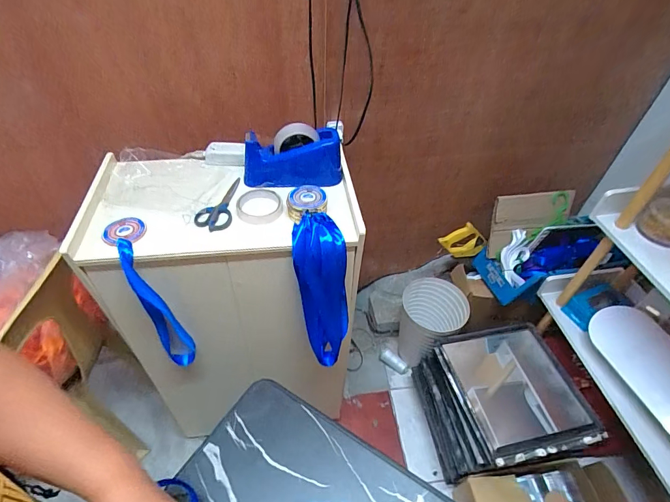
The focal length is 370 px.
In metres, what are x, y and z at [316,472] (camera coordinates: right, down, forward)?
(-0.027, 0.323, 0.540)

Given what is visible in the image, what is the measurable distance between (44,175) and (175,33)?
2.052 ft

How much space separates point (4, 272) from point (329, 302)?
0.692m

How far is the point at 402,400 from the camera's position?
135.5 cm

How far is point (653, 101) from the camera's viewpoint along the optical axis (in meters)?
1.243

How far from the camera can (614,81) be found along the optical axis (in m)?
1.231

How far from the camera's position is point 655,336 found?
0.974m

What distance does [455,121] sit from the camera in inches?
46.19

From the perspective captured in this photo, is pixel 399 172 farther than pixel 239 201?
Yes

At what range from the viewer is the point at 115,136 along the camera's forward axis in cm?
113.5

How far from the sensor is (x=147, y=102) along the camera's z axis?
1.084 metres

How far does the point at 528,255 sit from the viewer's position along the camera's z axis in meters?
1.258

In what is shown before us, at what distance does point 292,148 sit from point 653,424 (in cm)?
109.4

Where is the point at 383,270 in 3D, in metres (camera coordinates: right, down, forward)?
(0.197, 0.082, 1.525)

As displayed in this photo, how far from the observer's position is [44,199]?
1.190 meters

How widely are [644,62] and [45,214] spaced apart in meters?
1.989

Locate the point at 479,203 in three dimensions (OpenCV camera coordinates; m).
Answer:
(0.548, -0.182, 1.419)

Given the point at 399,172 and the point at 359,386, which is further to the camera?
the point at 359,386

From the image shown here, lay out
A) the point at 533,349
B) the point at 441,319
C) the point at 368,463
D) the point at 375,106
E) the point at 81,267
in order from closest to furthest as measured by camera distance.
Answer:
1. the point at 368,463
2. the point at 81,267
3. the point at 375,106
4. the point at 533,349
5. the point at 441,319

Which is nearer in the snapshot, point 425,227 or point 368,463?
point 368,463

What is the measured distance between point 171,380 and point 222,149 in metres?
0.614

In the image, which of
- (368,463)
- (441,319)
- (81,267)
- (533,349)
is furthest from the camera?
(441,319)

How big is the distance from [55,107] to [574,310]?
1.645 metres
